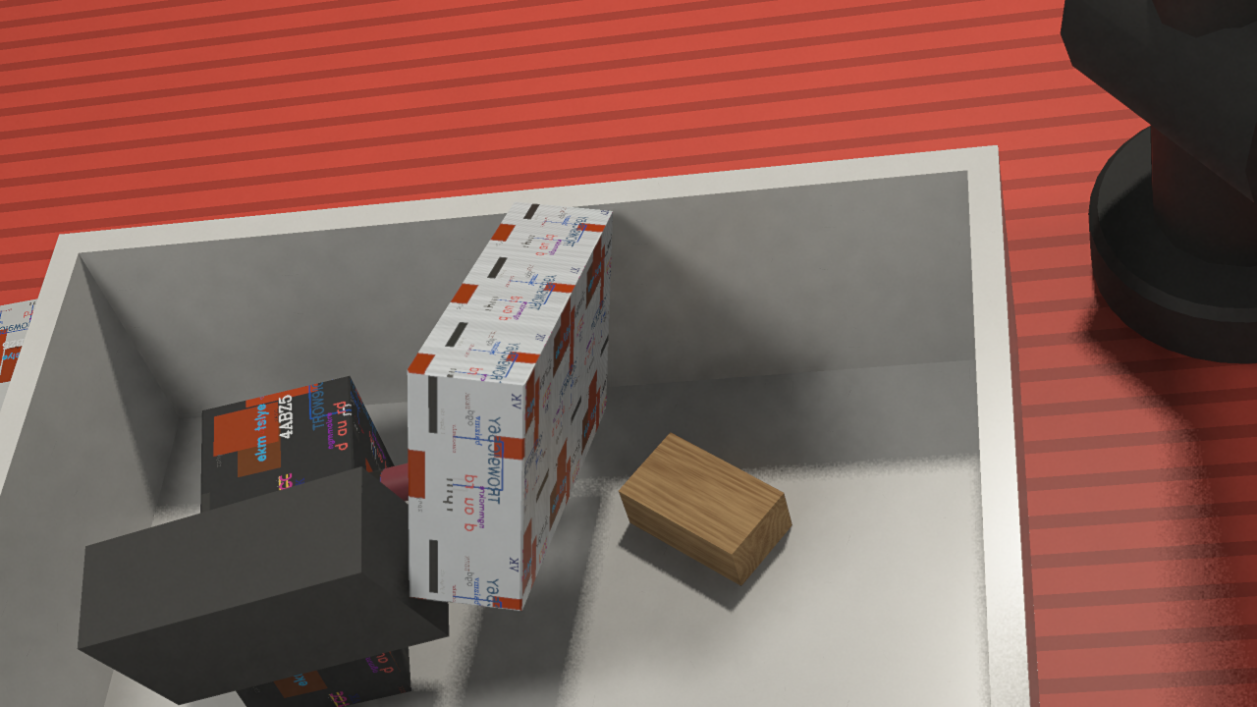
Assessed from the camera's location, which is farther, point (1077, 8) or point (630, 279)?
point (630, 279)

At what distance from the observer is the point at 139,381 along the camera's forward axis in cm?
93.0

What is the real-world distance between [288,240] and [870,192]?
0.799 ft

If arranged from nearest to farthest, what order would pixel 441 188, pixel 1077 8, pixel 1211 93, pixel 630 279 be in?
pixel 1211 93 < pixel 1077 8 < pixel 630 279 < pixel 441 188

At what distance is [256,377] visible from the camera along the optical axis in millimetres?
939

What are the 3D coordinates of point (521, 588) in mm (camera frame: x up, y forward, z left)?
(-82, 717, 37)

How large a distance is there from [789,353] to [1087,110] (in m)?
0.203

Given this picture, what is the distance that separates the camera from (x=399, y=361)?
923 mm

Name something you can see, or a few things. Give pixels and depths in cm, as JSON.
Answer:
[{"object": "block", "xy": [257, 590], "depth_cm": 71.4}]

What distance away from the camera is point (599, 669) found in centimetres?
83.2

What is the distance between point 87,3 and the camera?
1196 mm

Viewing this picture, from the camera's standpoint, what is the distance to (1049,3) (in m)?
1.029

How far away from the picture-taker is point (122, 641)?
0.733m

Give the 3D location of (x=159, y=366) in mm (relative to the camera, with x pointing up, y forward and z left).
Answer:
(-6, 938, 213)

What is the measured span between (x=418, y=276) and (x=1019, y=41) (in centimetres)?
33.7

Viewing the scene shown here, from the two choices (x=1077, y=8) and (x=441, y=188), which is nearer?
(x=1077, y=8)

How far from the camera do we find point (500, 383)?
685 mm

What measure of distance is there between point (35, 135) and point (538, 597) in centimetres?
45.1
